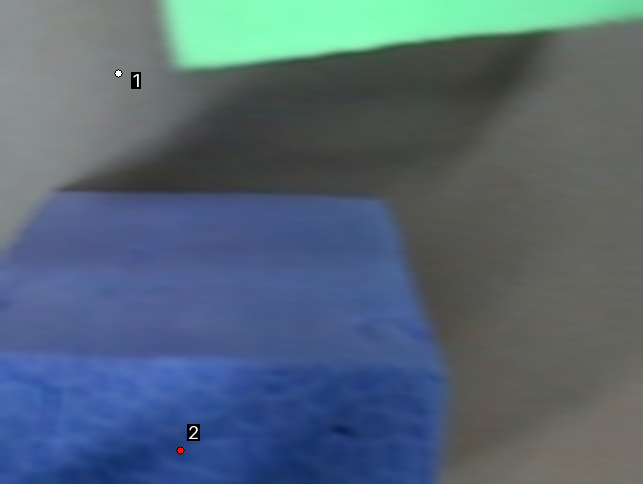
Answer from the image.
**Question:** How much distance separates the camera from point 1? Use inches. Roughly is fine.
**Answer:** 6

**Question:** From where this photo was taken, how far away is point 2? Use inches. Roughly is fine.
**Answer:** 4

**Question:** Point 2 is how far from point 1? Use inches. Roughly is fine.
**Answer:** 3

